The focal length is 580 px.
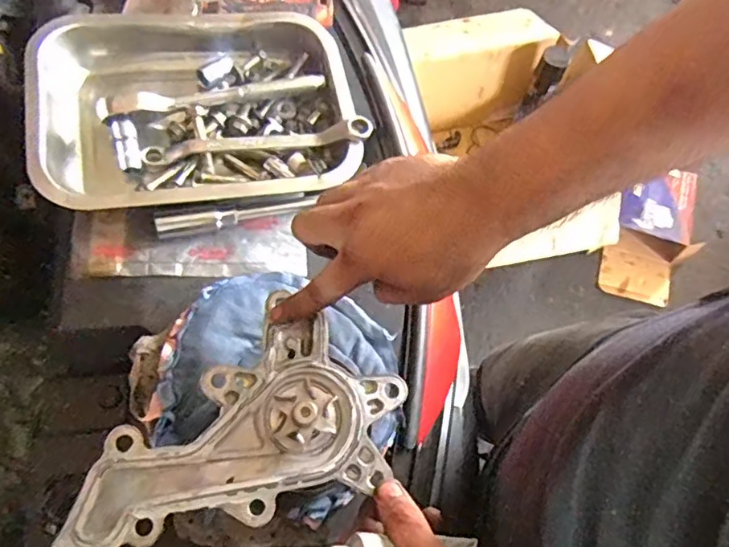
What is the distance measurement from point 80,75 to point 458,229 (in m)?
0.381

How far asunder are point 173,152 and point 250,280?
13.6 cm

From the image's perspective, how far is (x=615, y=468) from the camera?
0.263 metres

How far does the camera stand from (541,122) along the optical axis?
30.0 cm

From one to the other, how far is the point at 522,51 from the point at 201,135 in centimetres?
108.8

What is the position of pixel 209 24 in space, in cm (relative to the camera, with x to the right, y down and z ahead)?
(-13.8, -22.2, 51.7)

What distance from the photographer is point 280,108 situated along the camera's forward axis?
1.712 ft

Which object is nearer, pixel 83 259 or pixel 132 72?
pixel 83 259

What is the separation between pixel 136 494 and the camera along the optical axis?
1.123 ft

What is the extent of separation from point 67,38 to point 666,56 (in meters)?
0.457

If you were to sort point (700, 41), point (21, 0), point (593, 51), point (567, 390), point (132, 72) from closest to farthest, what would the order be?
point (700, 41) → point (567, 390) → point (132, 72) → point (21, 0) → point (593, 51)

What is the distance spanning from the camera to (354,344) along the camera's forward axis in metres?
0.449

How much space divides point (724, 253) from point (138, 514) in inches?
63.61

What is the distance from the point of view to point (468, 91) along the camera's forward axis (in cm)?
141.9

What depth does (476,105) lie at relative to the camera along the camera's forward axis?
147.4 cm

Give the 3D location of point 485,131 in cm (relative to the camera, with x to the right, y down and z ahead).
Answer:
(32.7, -38.6, 156.5)

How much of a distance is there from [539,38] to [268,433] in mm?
1298

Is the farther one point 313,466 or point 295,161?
point 295,161

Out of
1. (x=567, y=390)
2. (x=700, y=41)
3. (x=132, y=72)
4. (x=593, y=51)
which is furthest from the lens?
(x=593, y=51)

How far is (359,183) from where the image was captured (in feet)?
1.147

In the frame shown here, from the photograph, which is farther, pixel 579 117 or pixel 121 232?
pixel 121 232

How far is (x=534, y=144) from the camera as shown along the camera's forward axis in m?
0.302

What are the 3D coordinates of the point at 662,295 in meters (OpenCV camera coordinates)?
(0.739, 0.054, 1.422)
